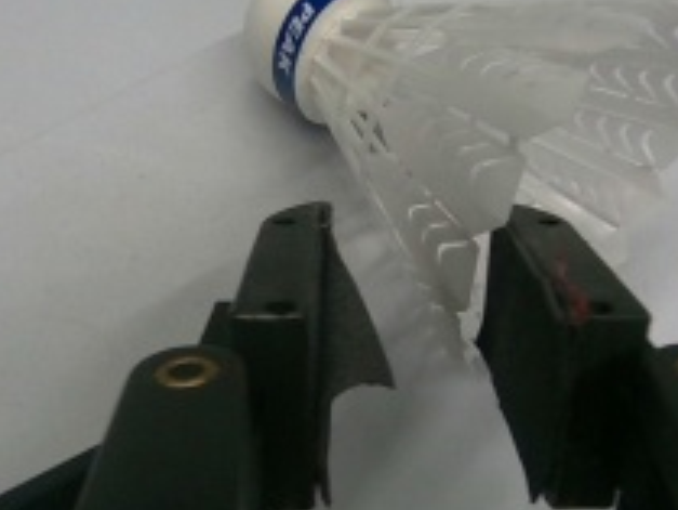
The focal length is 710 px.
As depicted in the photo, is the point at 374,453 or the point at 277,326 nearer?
the point at 277,326

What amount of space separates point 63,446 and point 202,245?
0.135ft

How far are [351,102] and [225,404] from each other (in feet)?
0.187

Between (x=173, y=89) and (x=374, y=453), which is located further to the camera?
(x=173, y=89)

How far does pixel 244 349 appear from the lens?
3.10 inches

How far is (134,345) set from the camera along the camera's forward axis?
0.389 ft

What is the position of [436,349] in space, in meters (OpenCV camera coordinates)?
(0.017, 0.017, 0.124)

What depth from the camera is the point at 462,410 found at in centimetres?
11.9

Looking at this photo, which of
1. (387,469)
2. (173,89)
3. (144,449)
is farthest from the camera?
(173,89)

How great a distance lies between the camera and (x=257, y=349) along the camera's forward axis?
79 mm

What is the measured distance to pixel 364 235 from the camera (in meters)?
0.133

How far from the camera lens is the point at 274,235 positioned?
100mm

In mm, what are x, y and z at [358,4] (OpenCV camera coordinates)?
(3, -42, 122)

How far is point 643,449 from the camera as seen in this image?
73 mm

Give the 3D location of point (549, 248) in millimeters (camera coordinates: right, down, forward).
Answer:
(28, -1, 92)

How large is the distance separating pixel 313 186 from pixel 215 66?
3.5 cm

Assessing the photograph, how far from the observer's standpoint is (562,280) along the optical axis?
0.084 meters

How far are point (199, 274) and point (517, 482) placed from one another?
65 millimetres

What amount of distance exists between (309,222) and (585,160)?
5.4 cm

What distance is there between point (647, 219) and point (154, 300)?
0.098 metres

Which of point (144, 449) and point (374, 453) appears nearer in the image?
point (144, 449)

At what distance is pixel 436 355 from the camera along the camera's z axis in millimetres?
123

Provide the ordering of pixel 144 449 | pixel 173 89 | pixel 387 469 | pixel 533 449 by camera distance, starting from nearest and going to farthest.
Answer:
pixel 144 449 → pixel 533 449 → pixel 387 469 → pixel 173 89
